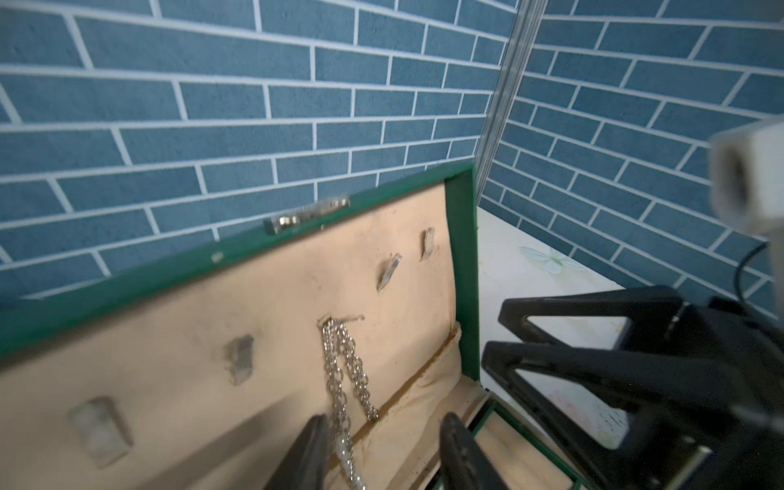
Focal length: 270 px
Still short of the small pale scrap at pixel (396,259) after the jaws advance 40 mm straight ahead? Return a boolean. true
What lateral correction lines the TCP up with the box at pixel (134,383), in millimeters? About 69 mm to the left.
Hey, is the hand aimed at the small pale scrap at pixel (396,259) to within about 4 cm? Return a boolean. true
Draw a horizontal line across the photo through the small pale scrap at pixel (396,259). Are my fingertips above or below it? In the photo, the fingertips are below the small pale scrap at pixel (396,259).
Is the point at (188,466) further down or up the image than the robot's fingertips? In the image, the point at (188,466) appears further down.
